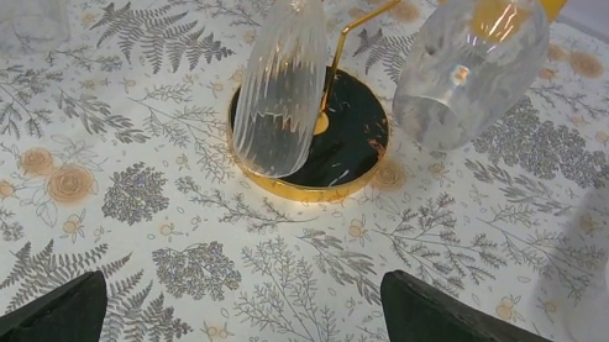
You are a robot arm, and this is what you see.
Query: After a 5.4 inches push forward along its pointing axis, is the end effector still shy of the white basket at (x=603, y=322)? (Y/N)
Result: N
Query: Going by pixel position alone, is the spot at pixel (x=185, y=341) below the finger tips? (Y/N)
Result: Y
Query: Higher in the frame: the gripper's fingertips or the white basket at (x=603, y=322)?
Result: the gripper's fingertips
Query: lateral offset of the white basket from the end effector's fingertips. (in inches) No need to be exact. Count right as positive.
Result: +10
